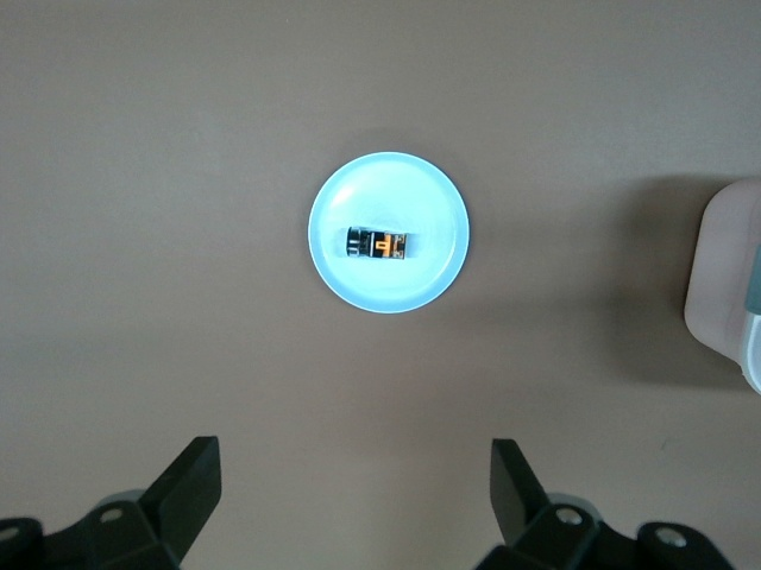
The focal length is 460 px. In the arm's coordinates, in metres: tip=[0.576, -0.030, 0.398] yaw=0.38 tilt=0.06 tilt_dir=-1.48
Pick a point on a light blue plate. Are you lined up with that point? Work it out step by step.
Light blue plate: at (395, 192)
Spot straight below the gripper: (382, 292)
Gap right in the image ≈ 0.017 m
Gap up in the image ≈ 0.117 m
Image right, in the arm's axes = (cos(yaw), sin(yaw)) = (cos(0.38), sin(0.38)) = (0.929, 0.371)
Image up, in the arm's axes = (-sin(yaw), cos(yaw)) = (-0.371, 0.929)
Move = gap right × image right + gap up × image up = 0.017 × (0.929, 0.371) + 0.117 × (-0.371, 0.929) = (-0.028, 0.115) m
Goal = tip + move = (0.576, -0.030) + (-0.028, 0.115) = (0.548, 0.085) m
Length of the move = √((-0.028)² + 0.115²) = 0.118 m
Lined up (within 0.02 m)? 0.118 ≥ 0.02, so no
